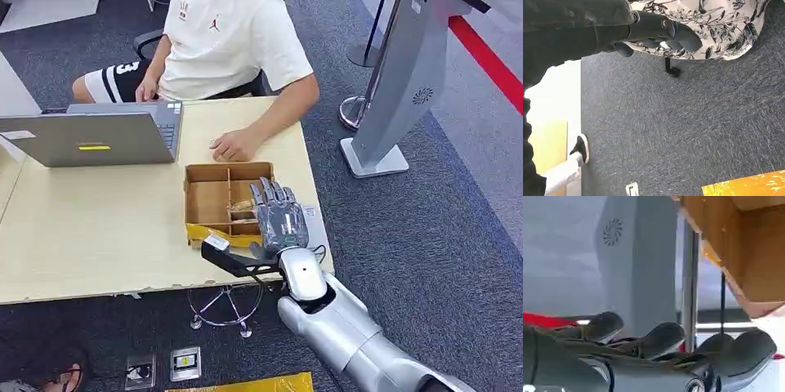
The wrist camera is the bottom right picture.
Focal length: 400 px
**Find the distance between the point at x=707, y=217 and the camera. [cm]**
21.9cm.

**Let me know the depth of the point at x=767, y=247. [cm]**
23.8cm.

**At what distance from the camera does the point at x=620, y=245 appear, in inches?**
47.8in.

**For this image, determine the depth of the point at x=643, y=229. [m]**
1.199m.

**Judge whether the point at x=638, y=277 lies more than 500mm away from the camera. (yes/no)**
Yes.

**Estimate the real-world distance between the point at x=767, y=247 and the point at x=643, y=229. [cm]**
98.0cm.

